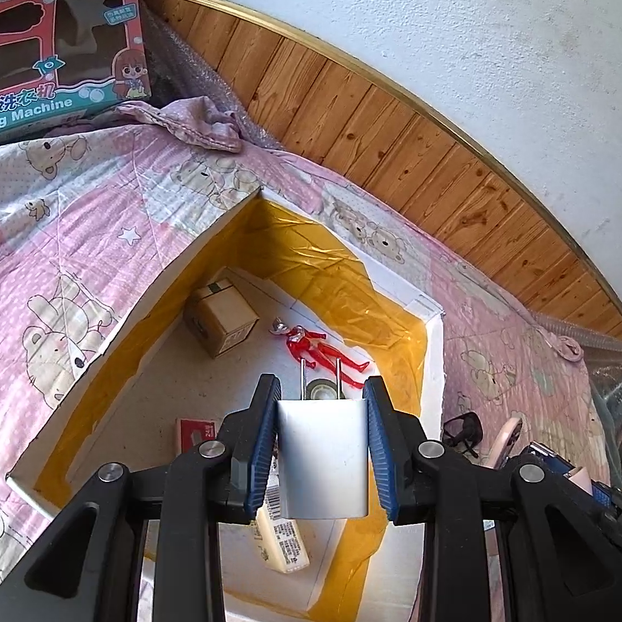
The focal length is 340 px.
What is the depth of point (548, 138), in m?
0.491
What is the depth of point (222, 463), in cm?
7.5
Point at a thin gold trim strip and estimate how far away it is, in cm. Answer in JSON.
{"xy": [371, 75], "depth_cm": 49.8}
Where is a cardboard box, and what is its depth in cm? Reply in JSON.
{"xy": [217, 314], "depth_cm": 29.0}
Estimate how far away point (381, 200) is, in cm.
66.2
